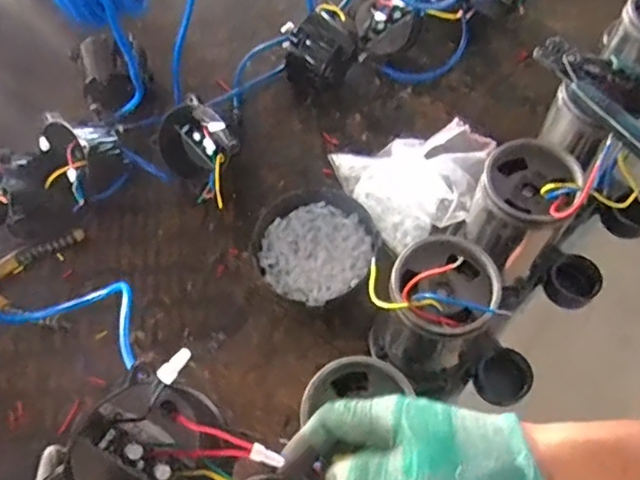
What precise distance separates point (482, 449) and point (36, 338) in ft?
1.752

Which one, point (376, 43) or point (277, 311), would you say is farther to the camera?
point (376, 43)

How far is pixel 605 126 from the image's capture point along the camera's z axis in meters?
0.524

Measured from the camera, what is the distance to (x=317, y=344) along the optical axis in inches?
24.57

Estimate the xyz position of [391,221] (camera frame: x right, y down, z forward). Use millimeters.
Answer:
(87, -23, 677)

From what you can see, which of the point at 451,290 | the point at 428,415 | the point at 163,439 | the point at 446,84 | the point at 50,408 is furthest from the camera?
the point at 446,84

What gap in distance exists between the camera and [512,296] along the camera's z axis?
61.4 centimetres

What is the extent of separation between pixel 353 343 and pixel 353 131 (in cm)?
29.4

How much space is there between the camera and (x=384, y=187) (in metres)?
0.636

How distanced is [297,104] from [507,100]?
0.285 meters

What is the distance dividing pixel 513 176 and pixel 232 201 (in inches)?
13.65

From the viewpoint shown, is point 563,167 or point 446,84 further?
point 446,84

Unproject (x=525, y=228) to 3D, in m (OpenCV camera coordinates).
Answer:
(0.183, -0.010, 0.498)

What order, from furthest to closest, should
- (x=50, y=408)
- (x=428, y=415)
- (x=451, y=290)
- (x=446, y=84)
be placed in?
(x=446, y=84), (x=50, y=408), (x=451, y=290), (x=428, y=415)

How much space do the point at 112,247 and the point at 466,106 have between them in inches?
19.75

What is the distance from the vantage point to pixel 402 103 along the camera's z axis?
773 mm

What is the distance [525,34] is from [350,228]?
40.8cm

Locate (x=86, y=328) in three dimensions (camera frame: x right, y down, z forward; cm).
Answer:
(-26.9, 10.2, 64.6)

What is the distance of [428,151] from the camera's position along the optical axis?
2.164 ft

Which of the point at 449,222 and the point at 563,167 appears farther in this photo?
the point at 449,222

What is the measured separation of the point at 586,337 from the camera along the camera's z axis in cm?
139.5

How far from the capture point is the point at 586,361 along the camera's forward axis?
140.9 cm

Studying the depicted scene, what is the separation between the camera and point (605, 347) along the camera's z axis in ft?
4.539
